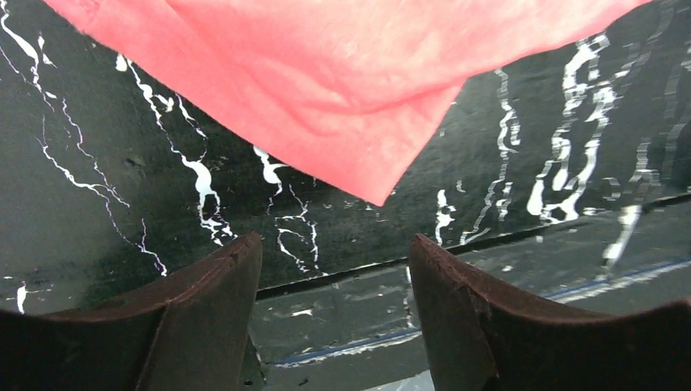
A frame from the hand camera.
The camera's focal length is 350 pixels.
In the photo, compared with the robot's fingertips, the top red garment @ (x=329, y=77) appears higher.
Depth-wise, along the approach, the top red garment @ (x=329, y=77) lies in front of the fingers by 6.0 cm.
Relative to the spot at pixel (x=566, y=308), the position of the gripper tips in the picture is higher.
